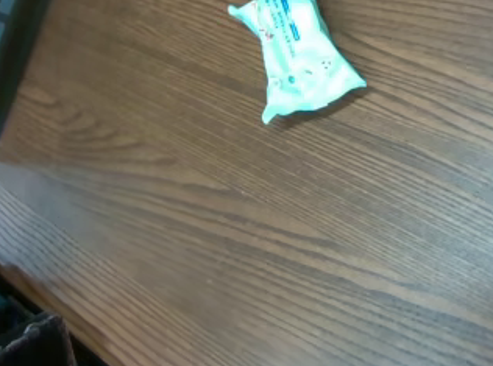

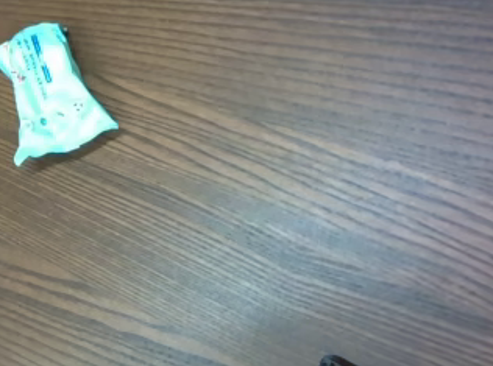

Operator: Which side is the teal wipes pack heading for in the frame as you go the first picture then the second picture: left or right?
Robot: left
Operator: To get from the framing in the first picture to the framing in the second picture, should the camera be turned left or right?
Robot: right
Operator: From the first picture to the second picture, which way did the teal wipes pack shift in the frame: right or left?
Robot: left
